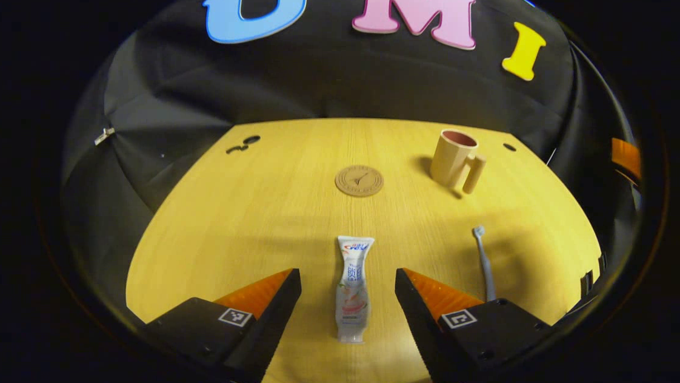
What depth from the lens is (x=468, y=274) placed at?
205mm

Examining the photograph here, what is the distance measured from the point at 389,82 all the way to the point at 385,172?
0.32 m

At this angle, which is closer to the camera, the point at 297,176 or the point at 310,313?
the point at 310,313

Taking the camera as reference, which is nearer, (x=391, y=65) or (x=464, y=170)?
(x=464, y=170)

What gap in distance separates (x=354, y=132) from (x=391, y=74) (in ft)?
0.73

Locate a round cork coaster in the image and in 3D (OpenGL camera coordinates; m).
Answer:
(359, 181), at (0.036, 0.022, -0.362)

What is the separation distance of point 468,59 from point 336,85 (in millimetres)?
415

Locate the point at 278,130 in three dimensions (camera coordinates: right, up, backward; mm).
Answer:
(-195, 216, -560)

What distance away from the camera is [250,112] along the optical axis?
0.55m

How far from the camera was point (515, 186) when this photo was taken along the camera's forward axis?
1.085 ft

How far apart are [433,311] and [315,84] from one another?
594 mm

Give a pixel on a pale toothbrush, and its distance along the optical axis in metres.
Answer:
(483, 261), 0.211 metres

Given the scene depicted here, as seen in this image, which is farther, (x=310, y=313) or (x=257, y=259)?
(x=257, y=259)

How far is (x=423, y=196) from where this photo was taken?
0.33 m

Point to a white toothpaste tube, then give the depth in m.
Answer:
(353, 289), 0.201 m

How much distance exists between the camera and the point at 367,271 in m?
0.23

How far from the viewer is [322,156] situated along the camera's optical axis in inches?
17.07

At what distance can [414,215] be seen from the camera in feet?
0.97

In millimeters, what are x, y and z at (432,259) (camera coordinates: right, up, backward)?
(126, -108, -232)

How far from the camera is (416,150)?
1.473 feet

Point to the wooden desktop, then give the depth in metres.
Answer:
(254, 219), 0.295 metres

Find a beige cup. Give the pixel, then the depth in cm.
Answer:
(452,160), 30.3 cm
